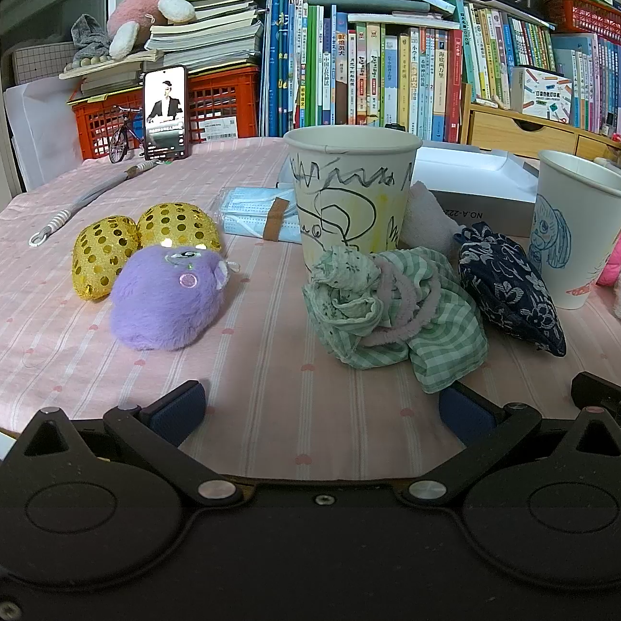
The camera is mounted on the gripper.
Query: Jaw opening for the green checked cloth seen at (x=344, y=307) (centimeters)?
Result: Roughly 6 centimeters.
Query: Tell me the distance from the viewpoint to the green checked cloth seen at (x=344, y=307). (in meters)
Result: Roughly 0.13 meters.
